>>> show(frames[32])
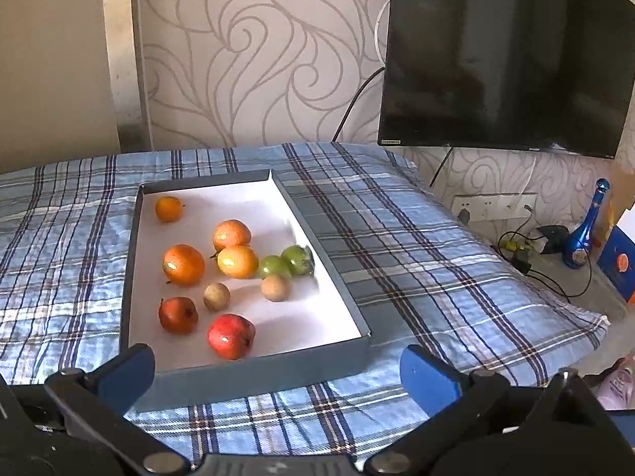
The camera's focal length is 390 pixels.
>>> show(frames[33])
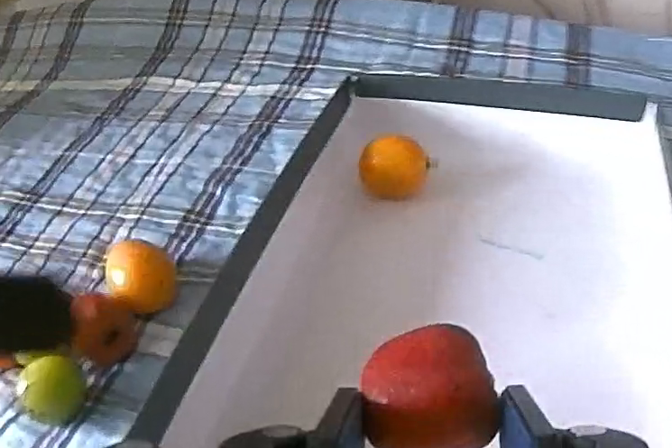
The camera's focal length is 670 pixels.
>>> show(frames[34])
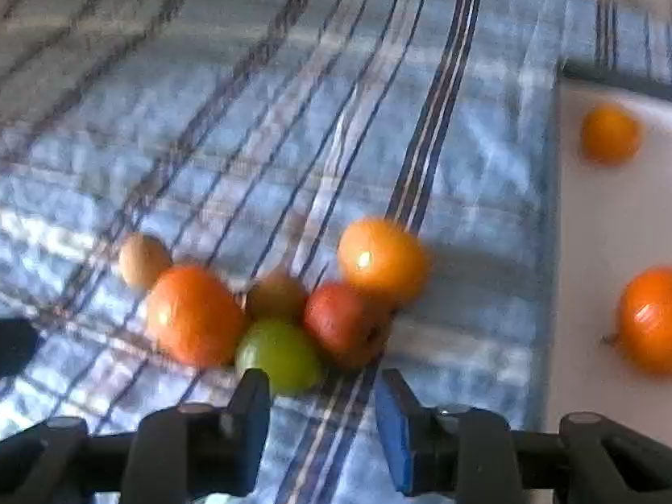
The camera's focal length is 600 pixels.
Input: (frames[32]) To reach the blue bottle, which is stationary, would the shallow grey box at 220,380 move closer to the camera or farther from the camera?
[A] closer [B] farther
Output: B
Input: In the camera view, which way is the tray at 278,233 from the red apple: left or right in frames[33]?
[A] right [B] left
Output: B
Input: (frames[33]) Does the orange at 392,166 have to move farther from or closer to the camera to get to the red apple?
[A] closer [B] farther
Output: A
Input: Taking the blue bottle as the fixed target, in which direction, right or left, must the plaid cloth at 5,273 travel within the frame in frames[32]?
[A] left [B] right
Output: B
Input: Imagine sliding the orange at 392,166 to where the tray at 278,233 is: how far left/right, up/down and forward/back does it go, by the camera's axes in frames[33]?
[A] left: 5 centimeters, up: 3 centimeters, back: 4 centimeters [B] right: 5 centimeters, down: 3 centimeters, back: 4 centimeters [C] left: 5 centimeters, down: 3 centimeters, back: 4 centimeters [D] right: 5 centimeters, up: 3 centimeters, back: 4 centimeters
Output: C
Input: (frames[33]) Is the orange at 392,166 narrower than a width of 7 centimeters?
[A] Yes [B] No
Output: A
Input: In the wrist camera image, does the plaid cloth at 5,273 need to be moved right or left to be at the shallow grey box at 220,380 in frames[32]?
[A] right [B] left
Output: A
